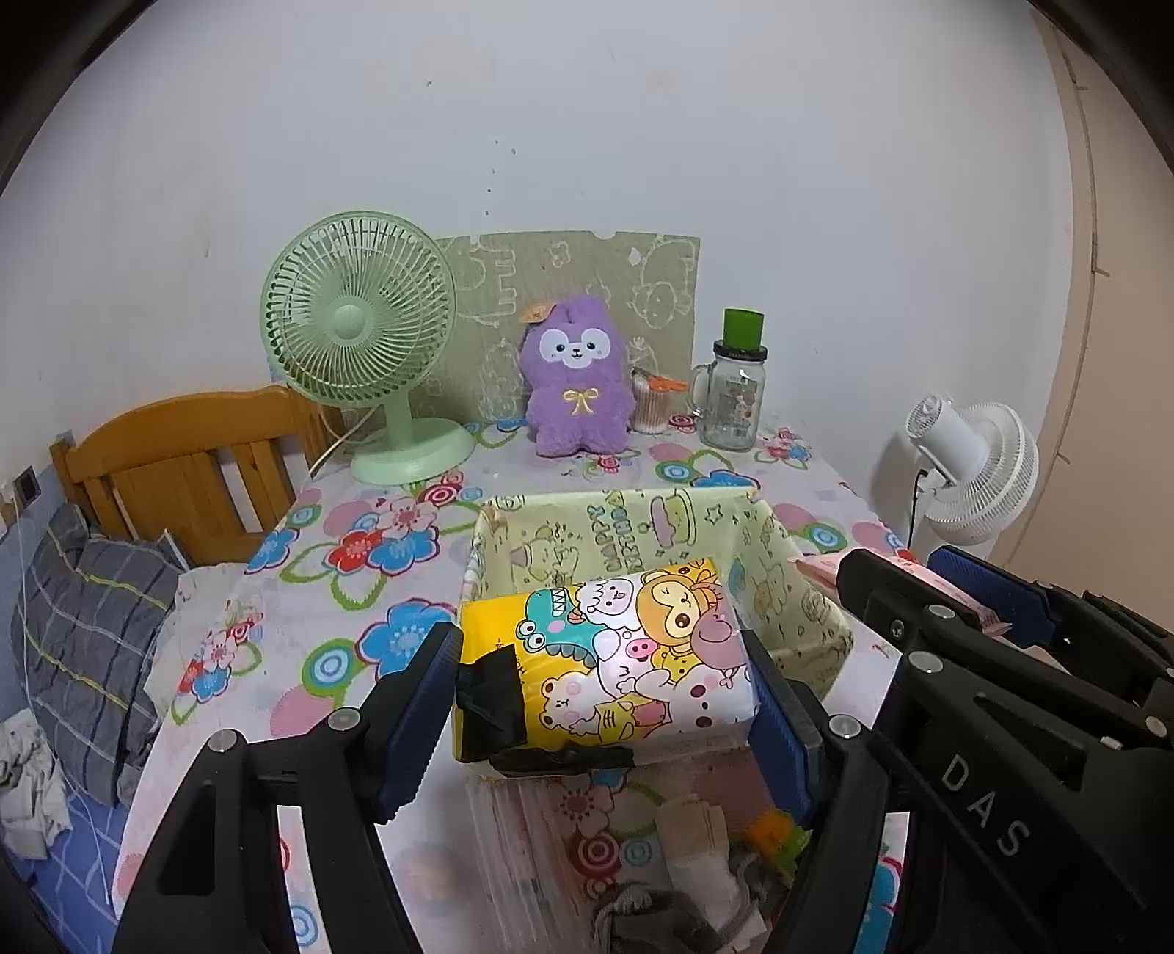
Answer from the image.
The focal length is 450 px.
Prompt: If the cotton swab cup at (652, 404) and the yellow cartoon tissue pack at (608, 652) were towed in a line straight toward the camera, would the cotton swab cup at (652, 404) be in front?
Response: no

Prompt: Suppose the green desk fan at (364, 330) gets carried past the purple plush at (577, 374) to its far side. Would it go left or right across the image?
Response: right

Prompt: Which of the yellow cartoon tissue pack at (608, 652) or the purple plush at (577, 374) could a straight wire from the camera reach only using the longer length?
Response: the purple plush

Prompt: Which way, right or left in the image, would the cotton swab cup at (652, 404) be shoved if the green desk fan at (364, 330) were pushed straight into it?
Response: right

Prompt: Which of the cotton swab cup at (652, 404) or the green desk fan at (364, 330) could the wrist camera touch with a shorter straight move?
Response: the green desk fan

